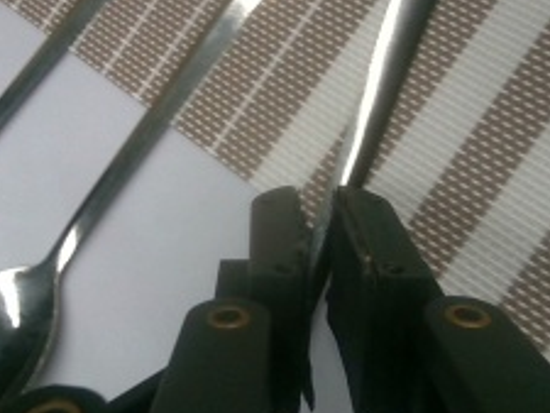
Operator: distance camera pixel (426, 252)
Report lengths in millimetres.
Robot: Close to 109 mm.
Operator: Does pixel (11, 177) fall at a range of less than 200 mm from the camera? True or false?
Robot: True.
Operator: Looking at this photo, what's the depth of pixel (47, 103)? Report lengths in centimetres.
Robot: Looks like 13.8 cm.
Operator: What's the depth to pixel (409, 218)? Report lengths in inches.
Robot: Maybe 4.4 in.
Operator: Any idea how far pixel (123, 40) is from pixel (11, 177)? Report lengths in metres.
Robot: Straight line: 0.046 m.
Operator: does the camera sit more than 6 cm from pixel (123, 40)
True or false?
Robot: True.
